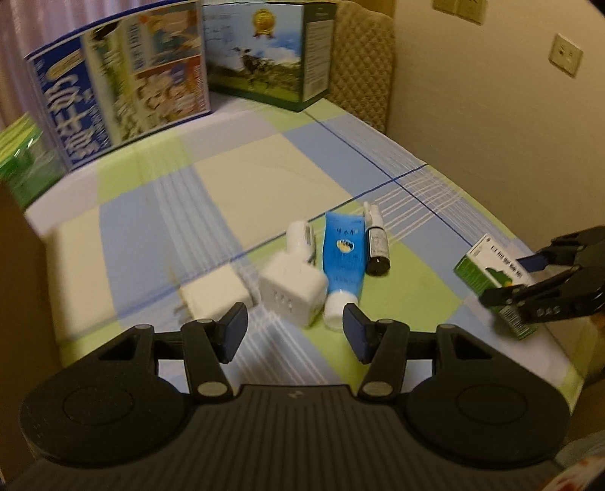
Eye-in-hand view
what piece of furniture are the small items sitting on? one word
Table
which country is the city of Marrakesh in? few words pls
Morocco
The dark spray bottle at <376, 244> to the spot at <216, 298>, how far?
Around 6.1 in
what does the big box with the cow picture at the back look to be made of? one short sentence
It looks like it's made of cardboard.
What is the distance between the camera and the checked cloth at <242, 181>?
Around 13.6 in
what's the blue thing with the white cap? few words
a squeeze tube
